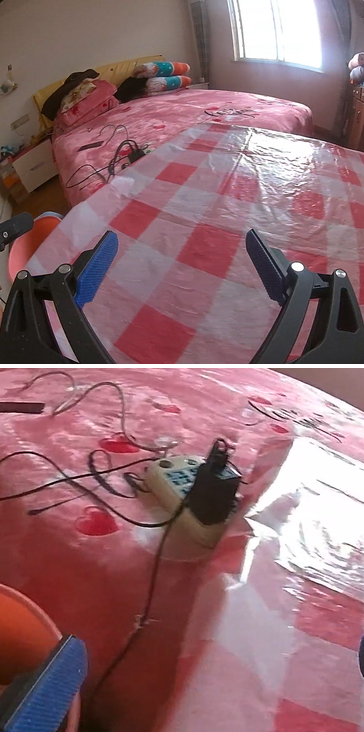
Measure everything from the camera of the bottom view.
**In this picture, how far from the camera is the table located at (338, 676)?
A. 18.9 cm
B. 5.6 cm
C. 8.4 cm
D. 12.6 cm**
A

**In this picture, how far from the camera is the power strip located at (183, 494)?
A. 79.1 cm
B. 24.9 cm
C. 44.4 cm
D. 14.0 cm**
C

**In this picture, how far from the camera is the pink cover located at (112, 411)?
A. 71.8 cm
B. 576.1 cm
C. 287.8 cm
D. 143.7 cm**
A

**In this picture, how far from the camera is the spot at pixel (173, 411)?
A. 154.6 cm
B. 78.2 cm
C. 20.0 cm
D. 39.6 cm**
B

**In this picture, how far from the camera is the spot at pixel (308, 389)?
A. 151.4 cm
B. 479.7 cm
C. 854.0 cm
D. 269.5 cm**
A

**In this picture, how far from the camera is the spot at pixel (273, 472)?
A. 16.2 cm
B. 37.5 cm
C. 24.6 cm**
B

